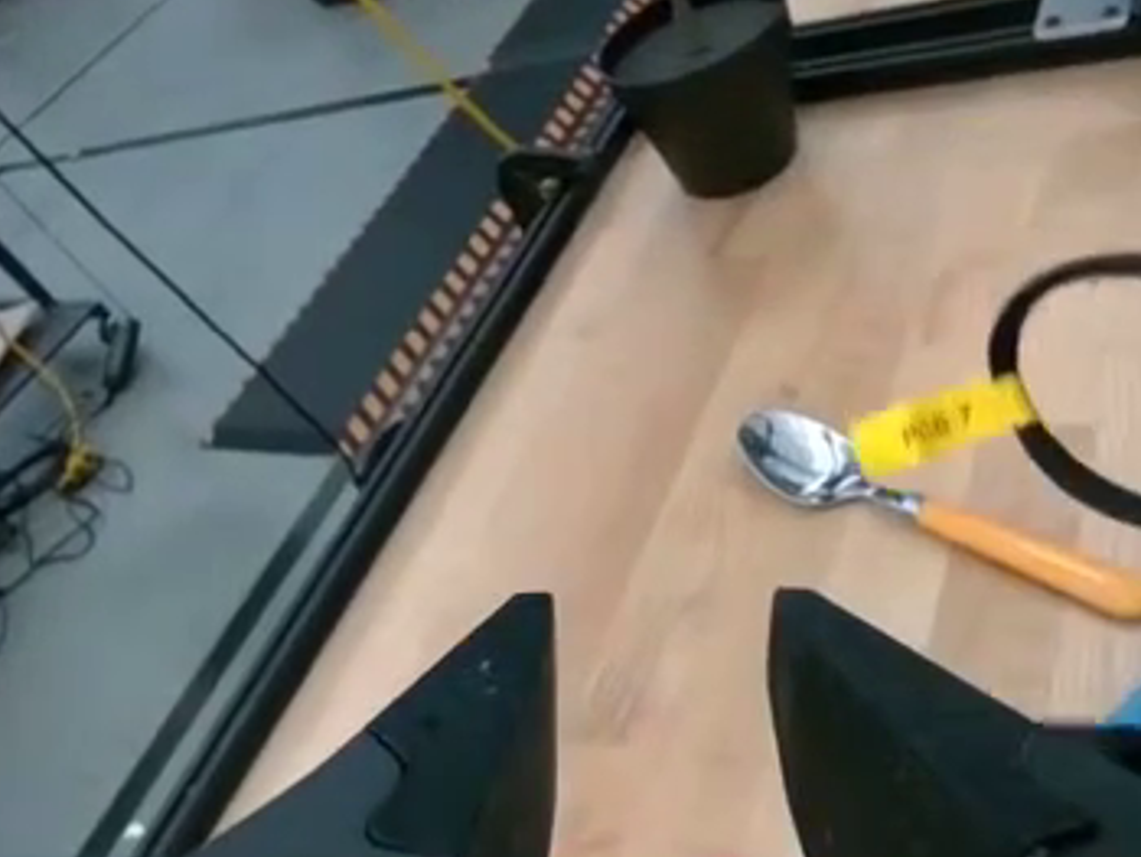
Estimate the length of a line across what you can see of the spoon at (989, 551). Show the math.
Physical size: about 17.9 cm
Edge pixels: (742, 431), (1129, 619)
Size in pixels = sqrt((1129 - 742)^2 + (619 - 431)^2) = 430 px
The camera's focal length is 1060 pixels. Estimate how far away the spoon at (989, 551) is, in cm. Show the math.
Distance from the camera = focal length * physical size / size in pixels = 1060 * 17.9 / 430 = 44.1 cm
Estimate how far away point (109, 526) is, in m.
2.404
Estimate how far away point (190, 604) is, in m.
2.076
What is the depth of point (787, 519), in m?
0.487
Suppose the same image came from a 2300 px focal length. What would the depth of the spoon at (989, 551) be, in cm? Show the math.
Distance from the camera = focal length * physical size / size in pixels = 2300 * 17.9 / 430 = 95.7 cm
